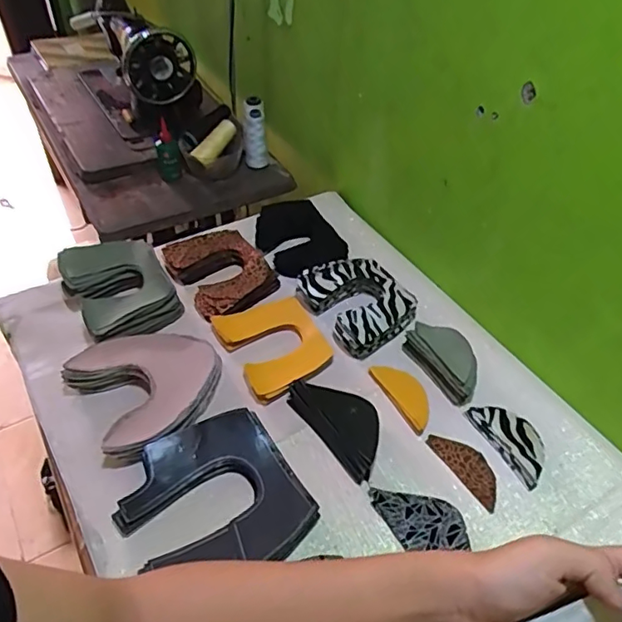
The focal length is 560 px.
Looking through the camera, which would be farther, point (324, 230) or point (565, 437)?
point (324, 230)

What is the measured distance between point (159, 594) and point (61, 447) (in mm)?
403

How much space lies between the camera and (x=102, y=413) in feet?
2.380

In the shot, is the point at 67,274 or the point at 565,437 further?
the point at 67,274

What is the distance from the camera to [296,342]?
0.815 metres

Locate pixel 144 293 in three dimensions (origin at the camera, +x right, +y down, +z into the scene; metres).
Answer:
(-0.239, -0.024, 0.800)

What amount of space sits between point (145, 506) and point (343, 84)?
750 mm

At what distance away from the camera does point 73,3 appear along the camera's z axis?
2223 millimetres

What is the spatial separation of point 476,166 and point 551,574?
0.593 metres

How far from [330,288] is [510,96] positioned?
0.349 metres

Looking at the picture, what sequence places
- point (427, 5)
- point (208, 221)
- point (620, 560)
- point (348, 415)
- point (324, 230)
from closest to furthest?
point (620, 560), point (348, 415), point (427, 5), point (324, 230), point (208, 221)

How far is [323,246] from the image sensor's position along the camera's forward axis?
94.9 cm

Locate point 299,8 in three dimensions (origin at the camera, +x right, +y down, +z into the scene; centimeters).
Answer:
(-2.1, -57.5, 105.9)

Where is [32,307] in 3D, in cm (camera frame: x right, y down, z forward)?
(-41.5, -0.6, 82.9)

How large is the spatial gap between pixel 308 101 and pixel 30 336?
2.287ft

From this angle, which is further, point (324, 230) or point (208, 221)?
point (208, 221)

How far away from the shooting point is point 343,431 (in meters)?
0.679

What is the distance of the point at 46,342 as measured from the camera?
2.623 ft

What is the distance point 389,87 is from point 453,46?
0.147 meters

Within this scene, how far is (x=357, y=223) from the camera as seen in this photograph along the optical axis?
1.039 meters

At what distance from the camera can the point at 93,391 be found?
0.735 meters

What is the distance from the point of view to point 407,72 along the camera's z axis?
2.740ft

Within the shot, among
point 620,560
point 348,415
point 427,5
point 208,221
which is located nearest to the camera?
point 620,560
